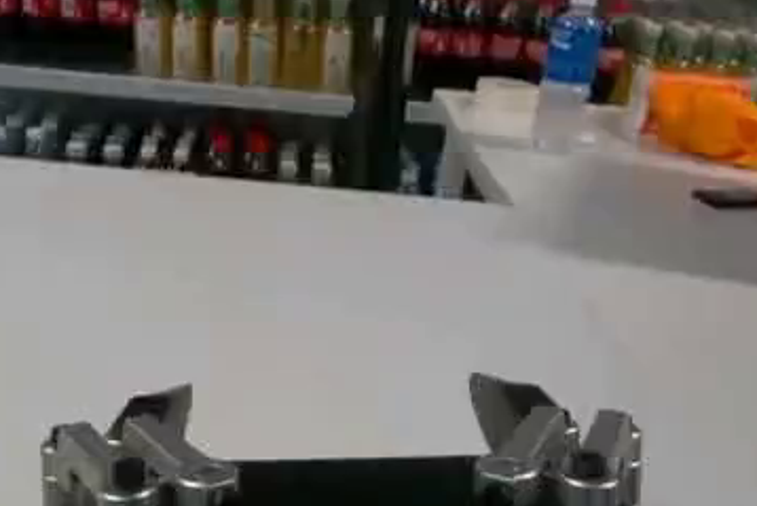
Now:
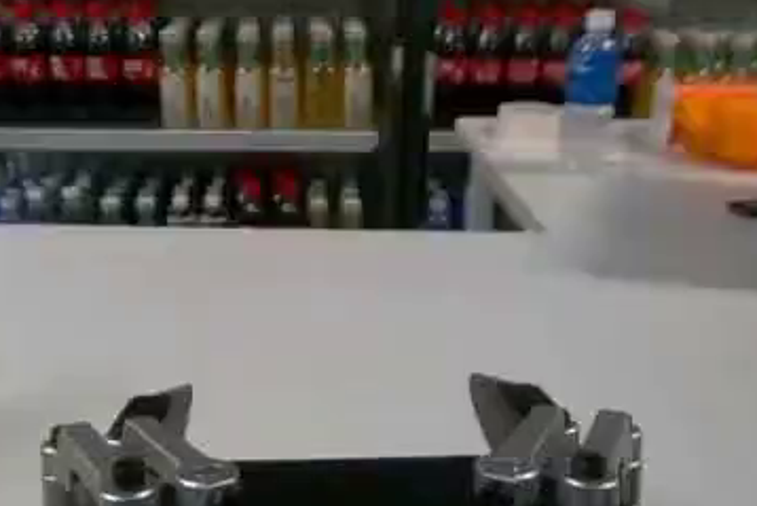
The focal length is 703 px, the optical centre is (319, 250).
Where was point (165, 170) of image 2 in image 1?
[135, 120]
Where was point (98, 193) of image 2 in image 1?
[64, 137]
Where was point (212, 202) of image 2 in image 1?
[181, 155]
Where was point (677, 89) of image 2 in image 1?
[655, 76]
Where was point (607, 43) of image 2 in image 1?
[590, 22]
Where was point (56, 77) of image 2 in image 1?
[25, 11]
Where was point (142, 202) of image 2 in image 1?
[110, 149]
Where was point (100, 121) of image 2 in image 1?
[69, 63]
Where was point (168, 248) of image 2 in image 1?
[127, 192]
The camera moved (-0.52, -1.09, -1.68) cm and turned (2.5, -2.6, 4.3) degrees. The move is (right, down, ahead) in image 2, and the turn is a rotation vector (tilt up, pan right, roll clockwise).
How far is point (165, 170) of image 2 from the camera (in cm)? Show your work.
Match in image 1: (135, 120)
Lens distortion: small
With the camera's turn undone = (135, 120) rotated by (-2.5, 2.6, -4.3) degrees = (162, 165)
Parallax in y = 165 - 170 = -5 px, too small to triangulate
Depth ≈ 166.0 cm
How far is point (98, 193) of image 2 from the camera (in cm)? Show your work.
Match in image 1: (64, 137)
Lens distortion: small
With the camera's turn undone = (64, 137) rotated by (-2.5, 2.6, -4.3) degrees = (94, 188)
Parallax in y = 188 - 193 = -5 px, too small to triangulate
Depth ≈ 152.4 cm
